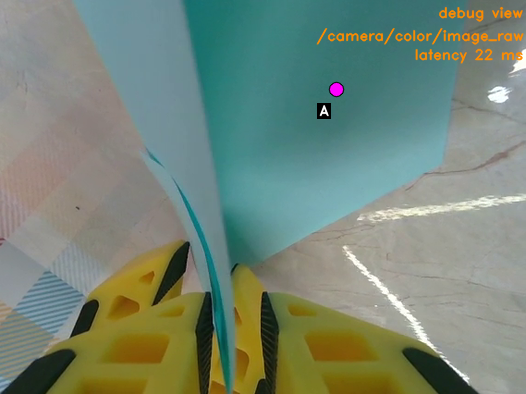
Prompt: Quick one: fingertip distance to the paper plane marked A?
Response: 60 mm in a straight line.

